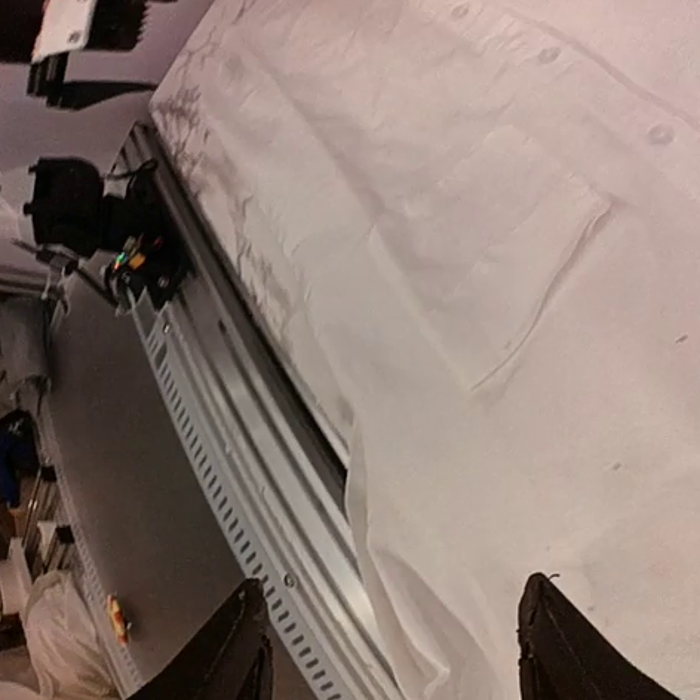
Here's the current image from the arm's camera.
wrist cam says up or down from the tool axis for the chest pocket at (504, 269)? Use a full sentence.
Seen from the hand camera, aiming at the chest pocket at (504, 269) calls for a shift up.

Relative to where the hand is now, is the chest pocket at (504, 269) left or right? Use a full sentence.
To center on the chest pocket at (504, 269), the arm must translate right.

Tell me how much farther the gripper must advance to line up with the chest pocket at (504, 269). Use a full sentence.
To be level with the chest pocket at (504, 269), the gripper must still advance 18.3 cm.

